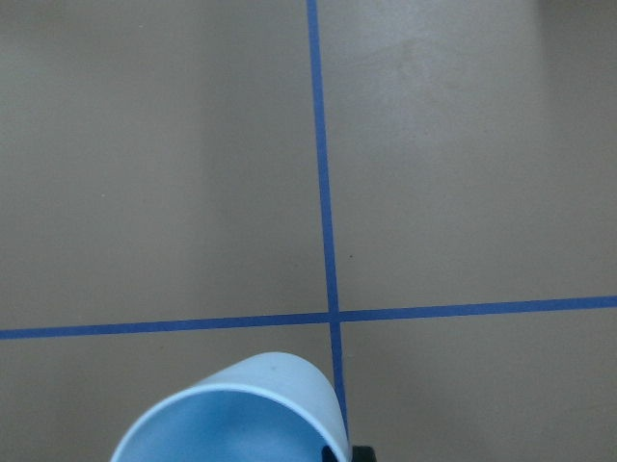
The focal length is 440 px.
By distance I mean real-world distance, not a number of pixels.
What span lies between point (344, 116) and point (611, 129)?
0.243 meters

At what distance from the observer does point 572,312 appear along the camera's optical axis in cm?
39.7

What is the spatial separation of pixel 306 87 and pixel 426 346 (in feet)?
0.901

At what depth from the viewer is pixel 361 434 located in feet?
1.359

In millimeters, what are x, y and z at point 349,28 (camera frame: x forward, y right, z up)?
(439, 40, 199)

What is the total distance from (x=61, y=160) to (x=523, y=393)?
0.510 metres

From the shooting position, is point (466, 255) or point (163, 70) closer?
point (466, 255)

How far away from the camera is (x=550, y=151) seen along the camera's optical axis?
1.337 feet

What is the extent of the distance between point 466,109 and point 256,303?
27.2 cm

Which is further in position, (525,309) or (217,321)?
(217,321)

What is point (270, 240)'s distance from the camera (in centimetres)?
43.4

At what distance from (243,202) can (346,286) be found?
0.130m

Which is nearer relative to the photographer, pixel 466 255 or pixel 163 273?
pixel 466 255

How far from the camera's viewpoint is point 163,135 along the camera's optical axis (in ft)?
1.498

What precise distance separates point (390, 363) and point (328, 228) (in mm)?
139

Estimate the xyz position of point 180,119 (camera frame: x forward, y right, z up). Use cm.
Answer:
(45.5, -13.1, 11.2)

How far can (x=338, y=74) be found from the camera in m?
0.438

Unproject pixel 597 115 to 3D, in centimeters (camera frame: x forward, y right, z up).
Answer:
(40.4, 26.3, 10.4)

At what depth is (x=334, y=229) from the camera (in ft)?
1.408

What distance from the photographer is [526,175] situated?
0.409m

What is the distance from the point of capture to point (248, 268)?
1.427 ft
